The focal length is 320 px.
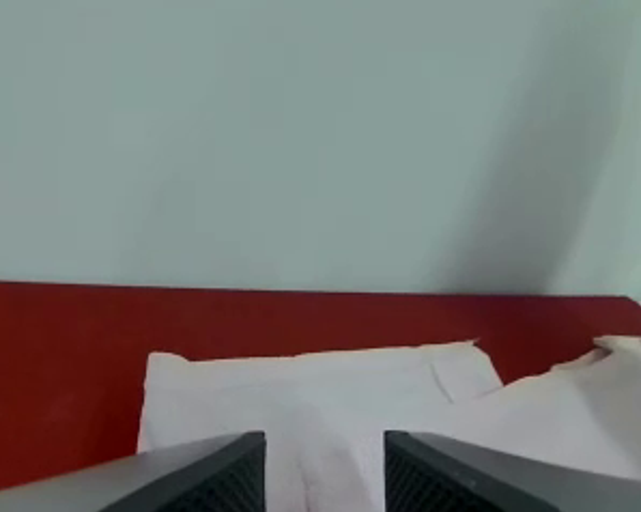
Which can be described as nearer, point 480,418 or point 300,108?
point 480,418

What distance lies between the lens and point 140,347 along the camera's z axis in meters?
0.159

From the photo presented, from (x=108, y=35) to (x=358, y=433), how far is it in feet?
0.810

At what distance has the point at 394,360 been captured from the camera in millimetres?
201

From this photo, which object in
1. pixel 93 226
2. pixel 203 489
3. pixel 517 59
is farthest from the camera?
pixel 517 59

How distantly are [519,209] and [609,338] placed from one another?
6.51 inches

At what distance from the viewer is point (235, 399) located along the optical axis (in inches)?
5.81

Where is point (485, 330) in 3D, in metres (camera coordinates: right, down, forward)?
(0.145, 0.064, 0.263)

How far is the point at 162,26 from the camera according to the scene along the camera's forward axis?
15.1cm

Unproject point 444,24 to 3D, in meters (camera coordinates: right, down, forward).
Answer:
(0.085, -0.163, 0.196)

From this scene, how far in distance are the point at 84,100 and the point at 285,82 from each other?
0.117 meters

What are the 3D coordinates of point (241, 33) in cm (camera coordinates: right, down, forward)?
(-4.5, -12.8, 16.6)

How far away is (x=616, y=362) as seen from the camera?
0.793 feet

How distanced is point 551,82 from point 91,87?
0.355 m

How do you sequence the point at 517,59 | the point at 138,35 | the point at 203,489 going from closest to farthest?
the point at 203,489, the point at 138,35, the point at 517,59

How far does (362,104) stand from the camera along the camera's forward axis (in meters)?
0.208

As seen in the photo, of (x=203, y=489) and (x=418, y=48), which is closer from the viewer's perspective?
(x=203, y=489)

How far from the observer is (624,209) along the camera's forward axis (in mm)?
383

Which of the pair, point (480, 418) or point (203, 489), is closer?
point (203, 489)

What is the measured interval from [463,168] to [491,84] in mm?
72

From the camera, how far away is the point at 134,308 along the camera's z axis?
7.16 inches

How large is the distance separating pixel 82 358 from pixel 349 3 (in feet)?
0.822

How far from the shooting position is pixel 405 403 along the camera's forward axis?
17.0 centimetres
